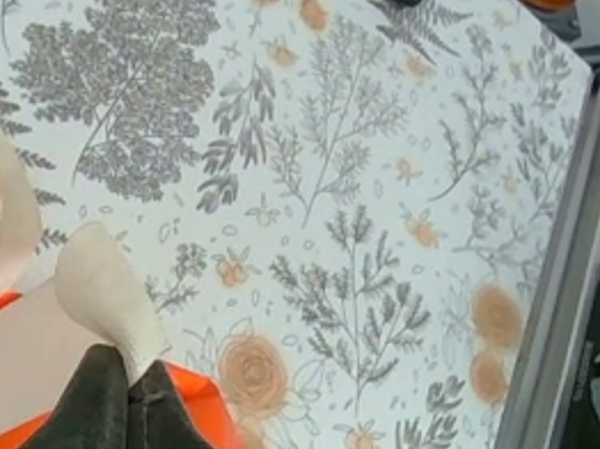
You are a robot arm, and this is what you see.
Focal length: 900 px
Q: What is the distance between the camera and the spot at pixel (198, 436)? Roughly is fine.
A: ~4 inches
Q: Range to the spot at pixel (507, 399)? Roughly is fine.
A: ~21 inches
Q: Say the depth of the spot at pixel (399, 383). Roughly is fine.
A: ~19 inches
